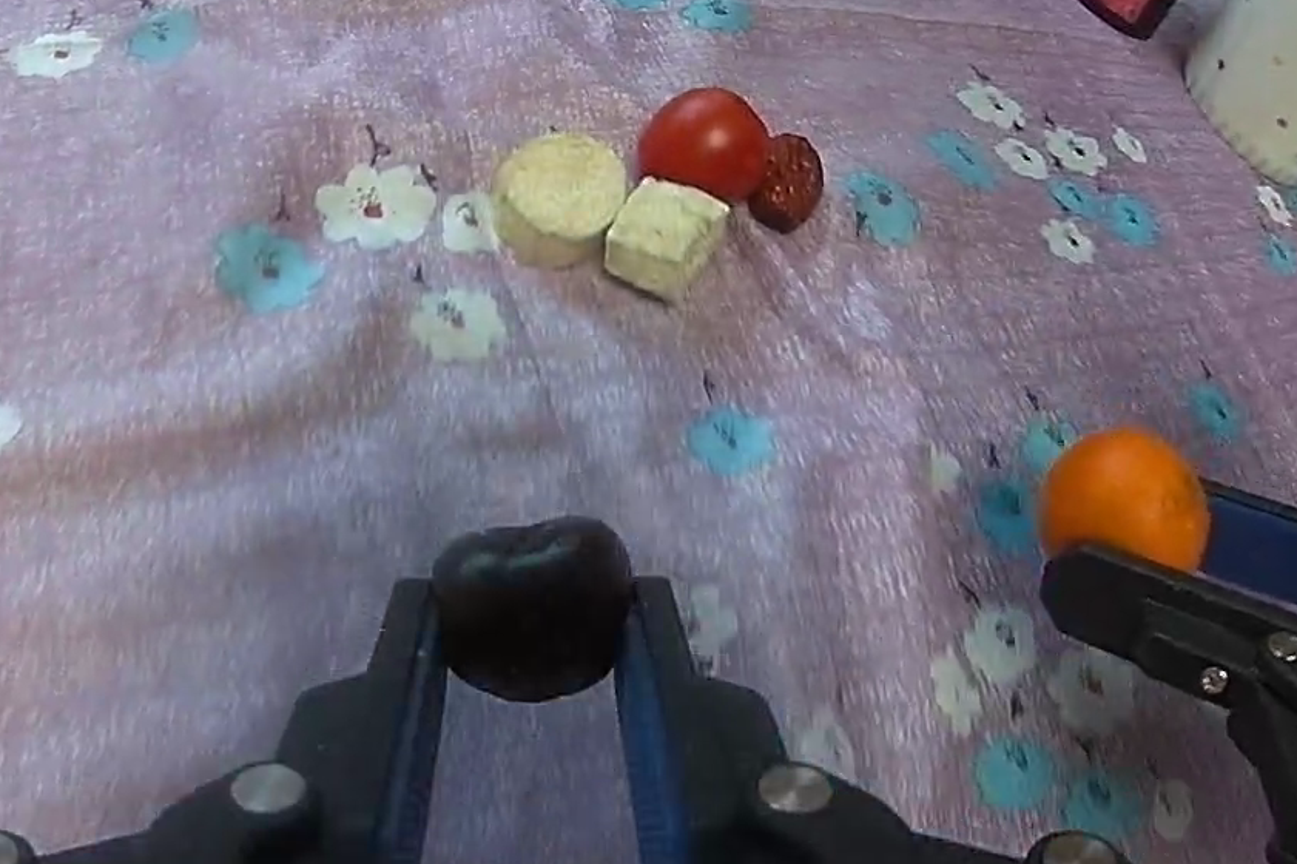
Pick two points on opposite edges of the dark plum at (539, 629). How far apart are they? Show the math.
Actual size ≈ 2.3 cm
Endpoints: (521, 526), (552, 701)
Size in the image = √((552 − 521)² + (701 − 526)²) = 178 px
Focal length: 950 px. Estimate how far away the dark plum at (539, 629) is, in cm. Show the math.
Distance from the camera = focal length × actual size / size in the image = 950 × 2.3 / 178 = 12.3 cm
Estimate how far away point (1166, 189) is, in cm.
28.6
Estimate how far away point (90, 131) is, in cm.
21.4
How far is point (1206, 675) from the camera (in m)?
0.115
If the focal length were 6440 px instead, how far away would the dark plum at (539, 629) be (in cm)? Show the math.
Distance from the camera = focal length × actual size / size in the image = 6440 × 2.3 / 178 = 83.2 cm
